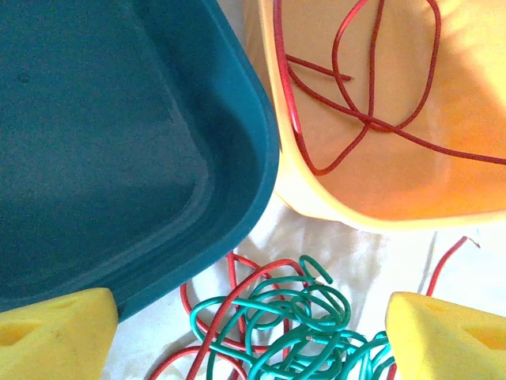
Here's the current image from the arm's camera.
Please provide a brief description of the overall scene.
Two plastic bins, one dark blue and one orange, rest on a pale surface. The orange bin contains red cord, while the blue bin appears empty. A tangle of red and green cords lies outside the bins, and two yellow gripper fingers are visible at the lower edges.

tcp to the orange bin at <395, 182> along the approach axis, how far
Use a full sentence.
Looking down the gripper's axis, the fingertips are behind the orange bin at <395, 182> by 11.9 centimetres.

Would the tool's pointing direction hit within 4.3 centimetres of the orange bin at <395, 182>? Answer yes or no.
no

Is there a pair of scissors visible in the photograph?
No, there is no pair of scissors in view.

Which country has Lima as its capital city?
Peru

